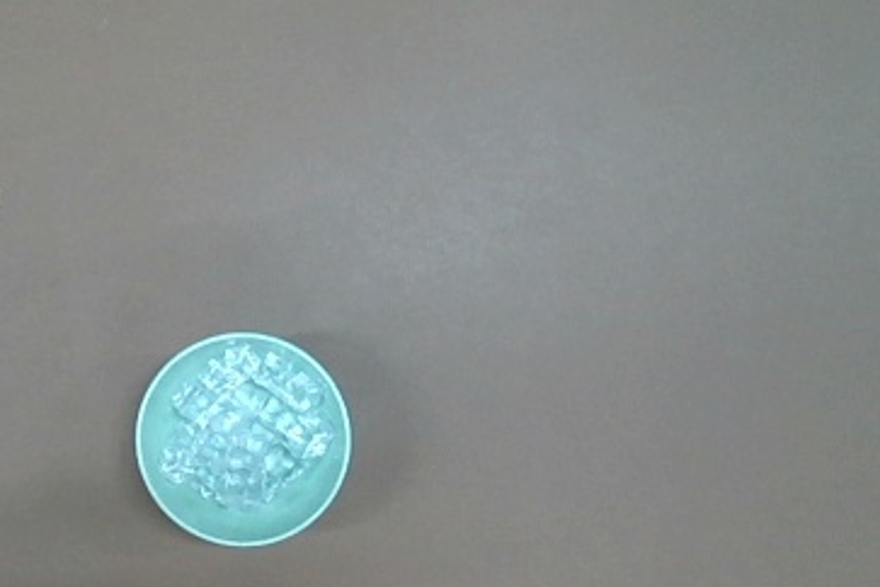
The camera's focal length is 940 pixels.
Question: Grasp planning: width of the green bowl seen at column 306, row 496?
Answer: 13.5 centimeters.

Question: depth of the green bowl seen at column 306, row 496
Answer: 60.2 centimeters.

